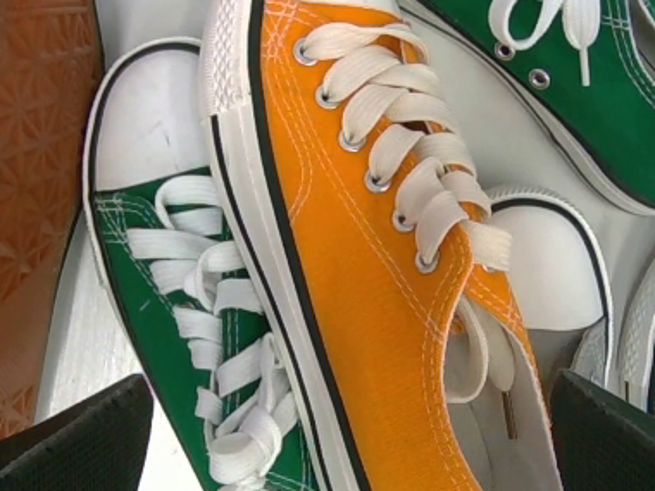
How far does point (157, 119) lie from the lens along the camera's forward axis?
0.26 meters

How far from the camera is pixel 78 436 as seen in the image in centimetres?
11.0

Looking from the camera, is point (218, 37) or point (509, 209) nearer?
point (218, 37)

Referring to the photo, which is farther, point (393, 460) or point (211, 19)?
point (211, 19)

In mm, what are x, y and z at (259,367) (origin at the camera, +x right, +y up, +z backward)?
(-24, -43, -236)

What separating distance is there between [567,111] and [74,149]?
0.637ft

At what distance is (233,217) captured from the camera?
236 mm

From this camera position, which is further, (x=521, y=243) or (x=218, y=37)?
(x=521, y=243)

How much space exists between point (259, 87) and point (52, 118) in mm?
76

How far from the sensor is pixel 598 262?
0.27 meters

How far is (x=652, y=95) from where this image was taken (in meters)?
0.25

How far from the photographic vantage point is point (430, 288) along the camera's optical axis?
0.21 metres

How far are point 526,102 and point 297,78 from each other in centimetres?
11.6

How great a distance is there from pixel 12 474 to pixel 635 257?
0.932 ft

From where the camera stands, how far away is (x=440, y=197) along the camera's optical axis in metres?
0.21

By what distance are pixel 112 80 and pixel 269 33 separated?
0.231ft

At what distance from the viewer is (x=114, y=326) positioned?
295 mm

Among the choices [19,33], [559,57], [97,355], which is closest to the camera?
[19,33]

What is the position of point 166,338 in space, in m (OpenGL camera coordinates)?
(-0.061, -0.036, -0.259)

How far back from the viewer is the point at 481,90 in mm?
304

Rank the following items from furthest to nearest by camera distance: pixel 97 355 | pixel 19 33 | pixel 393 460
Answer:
1. pixel 97 355
2. pixel 19 33
3. pixel 393 460

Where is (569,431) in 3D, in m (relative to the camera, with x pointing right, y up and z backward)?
(0.048, -0.037, -0.129)

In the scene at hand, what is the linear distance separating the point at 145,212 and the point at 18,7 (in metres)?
0.08
